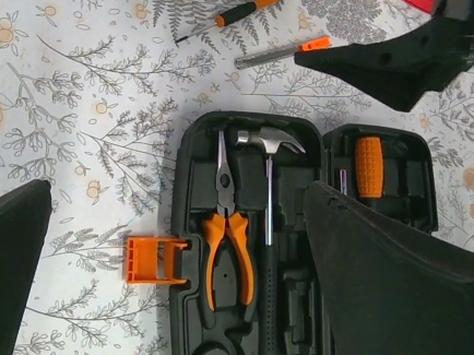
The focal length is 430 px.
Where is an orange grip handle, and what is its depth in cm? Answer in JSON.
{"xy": [369, 149], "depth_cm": 43.3}
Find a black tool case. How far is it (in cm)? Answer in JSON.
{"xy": [213, 348], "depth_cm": 35.0}
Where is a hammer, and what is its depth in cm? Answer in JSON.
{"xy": [269, 138], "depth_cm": 38.9}
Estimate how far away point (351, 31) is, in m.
0.48
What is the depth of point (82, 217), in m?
0.34
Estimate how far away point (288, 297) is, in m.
0.38
